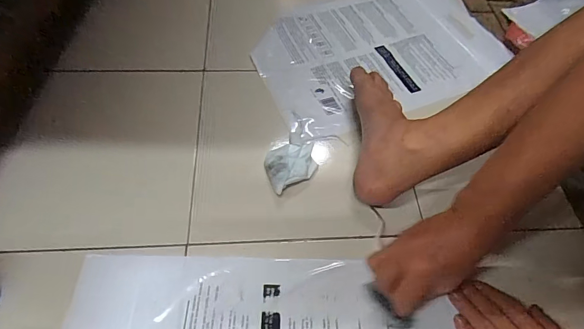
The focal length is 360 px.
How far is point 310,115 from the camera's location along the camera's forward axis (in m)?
0.558

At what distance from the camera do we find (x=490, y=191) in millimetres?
362

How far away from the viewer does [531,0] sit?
737 millimetres

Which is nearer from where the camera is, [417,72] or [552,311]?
[552,311]

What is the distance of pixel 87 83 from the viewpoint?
59.4 cm

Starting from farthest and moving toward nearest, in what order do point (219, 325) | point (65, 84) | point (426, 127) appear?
point (65, 84) → point (426, 127) → point (219, 325)

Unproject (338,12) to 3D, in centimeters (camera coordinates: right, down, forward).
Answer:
(8.8, -28.9, 69.4)

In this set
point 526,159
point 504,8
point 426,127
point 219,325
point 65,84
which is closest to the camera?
point 526,159

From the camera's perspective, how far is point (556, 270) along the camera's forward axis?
17.84 inches

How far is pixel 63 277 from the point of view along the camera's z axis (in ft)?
1.372

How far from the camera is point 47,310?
0.401m

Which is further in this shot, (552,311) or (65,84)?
(65,84)

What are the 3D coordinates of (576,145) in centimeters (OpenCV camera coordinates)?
(25.8, -1.7, 32.8)

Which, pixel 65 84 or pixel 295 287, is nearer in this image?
pixel 295 287

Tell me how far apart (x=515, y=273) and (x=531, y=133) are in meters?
0.210

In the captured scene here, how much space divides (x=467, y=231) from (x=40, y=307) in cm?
46.4

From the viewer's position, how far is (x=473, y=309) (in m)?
0.402

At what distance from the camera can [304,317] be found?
401 mm

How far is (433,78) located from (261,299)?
0.452 m

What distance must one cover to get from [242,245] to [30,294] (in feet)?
0.784

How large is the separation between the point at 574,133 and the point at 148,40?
39.50 inches

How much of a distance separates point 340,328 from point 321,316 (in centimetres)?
2.4

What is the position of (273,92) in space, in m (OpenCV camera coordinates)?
(-0.029, -0.112, 0.571)
